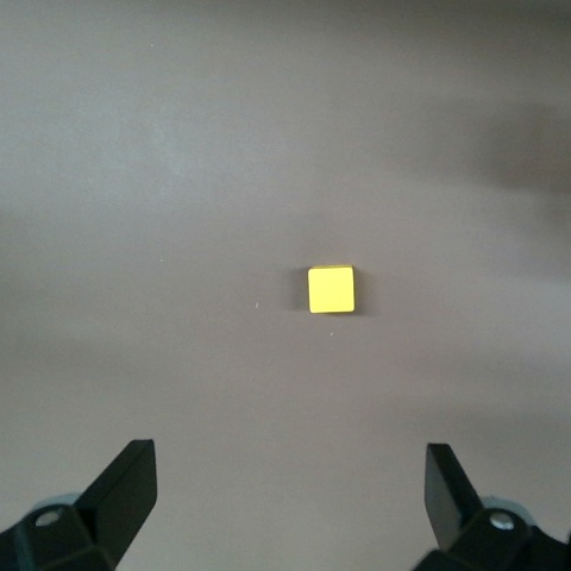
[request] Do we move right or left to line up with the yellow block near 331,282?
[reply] right
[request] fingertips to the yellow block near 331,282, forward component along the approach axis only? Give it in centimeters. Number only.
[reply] 35.9
